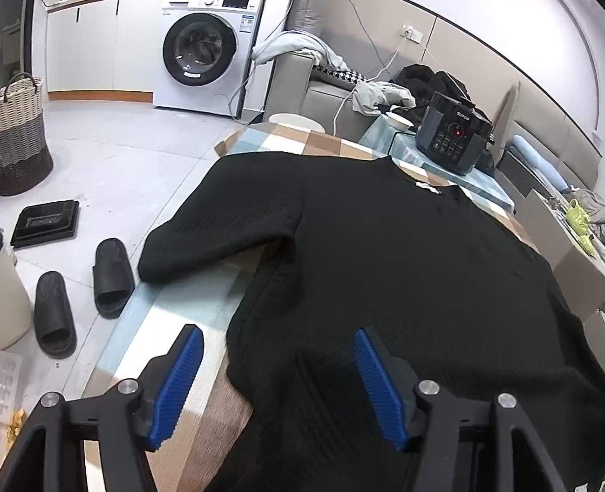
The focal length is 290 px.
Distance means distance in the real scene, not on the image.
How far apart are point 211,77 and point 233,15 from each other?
426 millimetres

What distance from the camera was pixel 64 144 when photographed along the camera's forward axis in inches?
44.51

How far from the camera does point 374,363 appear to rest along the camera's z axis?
0.090 m

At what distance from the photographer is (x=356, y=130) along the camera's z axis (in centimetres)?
145.7

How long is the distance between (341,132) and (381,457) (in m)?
1.543

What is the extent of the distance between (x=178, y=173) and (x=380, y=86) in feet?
3.788

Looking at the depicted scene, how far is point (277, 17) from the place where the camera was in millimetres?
1292

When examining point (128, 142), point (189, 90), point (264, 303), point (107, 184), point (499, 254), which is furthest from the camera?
point (189, 90)

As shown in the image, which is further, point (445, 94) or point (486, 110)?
point (486, 110)

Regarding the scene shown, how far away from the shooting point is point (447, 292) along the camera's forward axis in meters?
0.330

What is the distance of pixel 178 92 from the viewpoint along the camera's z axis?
1561 millimetres

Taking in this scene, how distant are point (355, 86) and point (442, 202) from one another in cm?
115.6

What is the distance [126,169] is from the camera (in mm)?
1105

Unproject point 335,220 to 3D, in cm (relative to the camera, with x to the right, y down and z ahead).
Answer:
(4.1, -3.3, 36.1)

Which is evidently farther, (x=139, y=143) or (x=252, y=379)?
(x=139, y=143)

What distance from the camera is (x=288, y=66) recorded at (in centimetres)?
130.0

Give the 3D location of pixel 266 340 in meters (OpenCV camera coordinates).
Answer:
(-0.027, 0.073, 0.212)

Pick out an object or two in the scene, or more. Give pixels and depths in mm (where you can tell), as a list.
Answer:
- black cooker [454,140]: 891 mm
- black knit sweater [403,279]: 321 mm
- basket [11,140]
- checked table [188,307]: 225 mm
